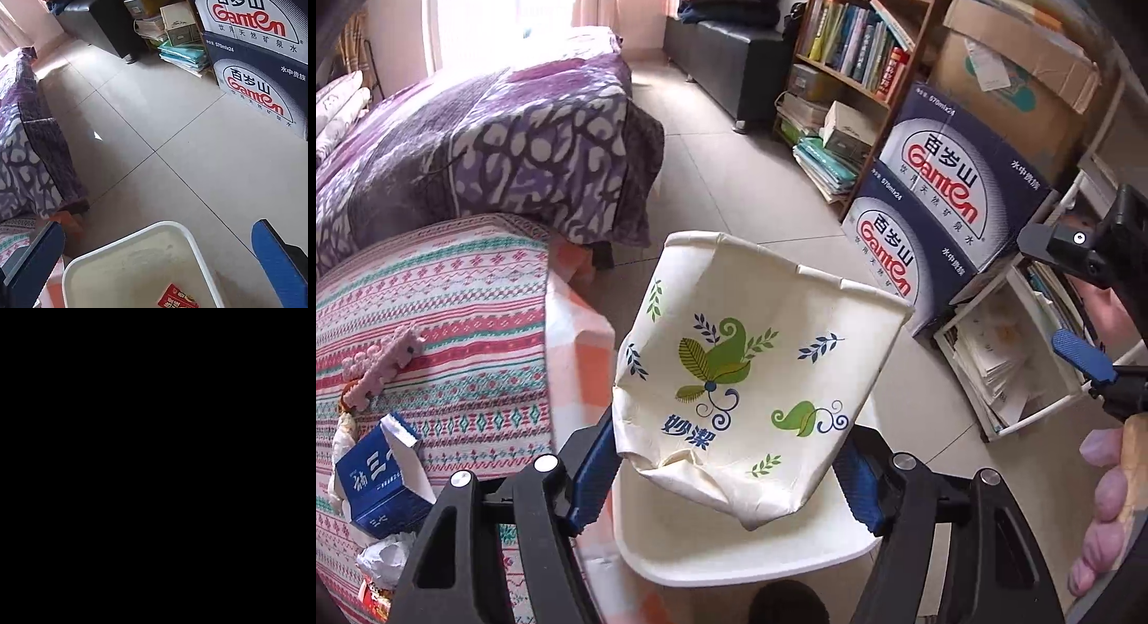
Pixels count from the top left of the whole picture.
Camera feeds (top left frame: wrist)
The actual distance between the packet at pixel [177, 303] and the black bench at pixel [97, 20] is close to 1084 millimetres.
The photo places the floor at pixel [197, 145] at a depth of 699 millimetres.
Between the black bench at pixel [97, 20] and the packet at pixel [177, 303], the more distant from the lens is the black bench.
